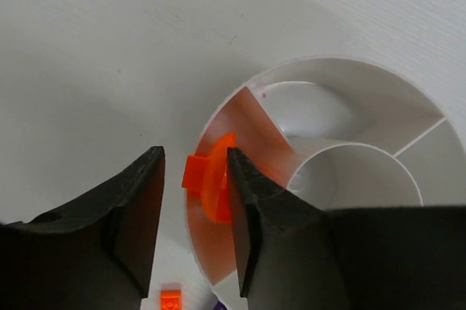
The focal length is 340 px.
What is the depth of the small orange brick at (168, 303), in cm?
26.3
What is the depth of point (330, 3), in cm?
26.8
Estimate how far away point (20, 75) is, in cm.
26.5
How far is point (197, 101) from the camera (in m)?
0.264
